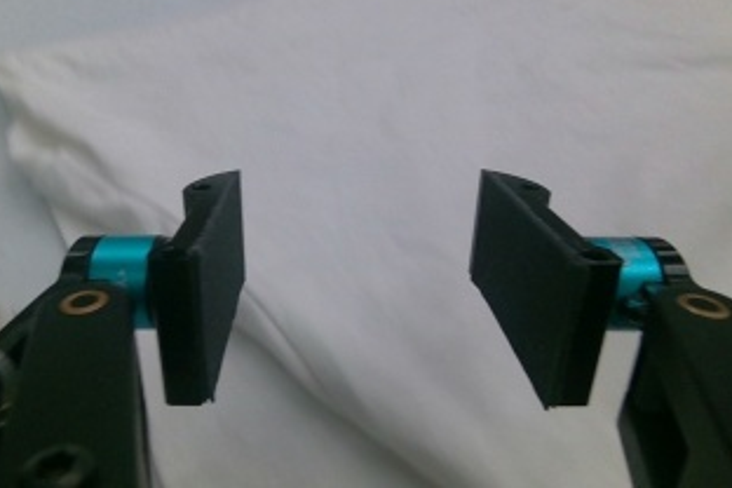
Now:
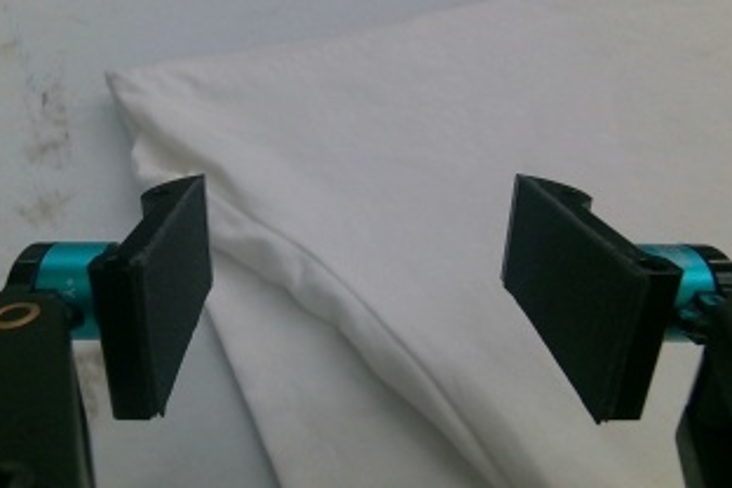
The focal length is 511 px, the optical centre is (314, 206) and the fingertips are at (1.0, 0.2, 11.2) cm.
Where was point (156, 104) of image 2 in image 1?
[30, 87]
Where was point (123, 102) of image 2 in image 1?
out of view
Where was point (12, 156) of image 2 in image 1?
out of view
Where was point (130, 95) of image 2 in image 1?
[4, 79]
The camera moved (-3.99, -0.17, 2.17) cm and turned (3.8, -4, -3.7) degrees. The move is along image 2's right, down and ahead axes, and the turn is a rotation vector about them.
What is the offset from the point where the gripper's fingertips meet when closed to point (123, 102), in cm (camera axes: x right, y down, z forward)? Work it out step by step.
Same point in image 1: out of view, so can't triangulate
Estimated depth ≈ 22.7 cm
Right of the camera = (x − centre x) × depth / focal length = (123 − 314) × 22.7 / 511 = -8.5 cm
Down from the camera = (y − centre y) × depth / focal length = (102 − 206) × 22.7 / 511 = -4.6 cm
Offset = (right, down, depth) − fingertips = (-8.5, -4.6, 22.7) − (1.0, 0.2, 11.2) = (-9.5, -4.8, 11.5) cm
Would closing now pinch that exact spot? no
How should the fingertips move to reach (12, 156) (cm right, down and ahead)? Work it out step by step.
Same point in image 1: out of view, so can't triangulate
Estimated depth ≈ 21.4 cm
Right of the camera ≈ -12.8 cm
Down from the camera ≈ -2.1 cm
Offset = (right, down, depth) − fingertips = (-12.8, -2.1, 21.4) − (1.0, 0.2, 11.2) = (-13.8, -2.3, 10.2) cm
Would closing now pinch that exact spot? no
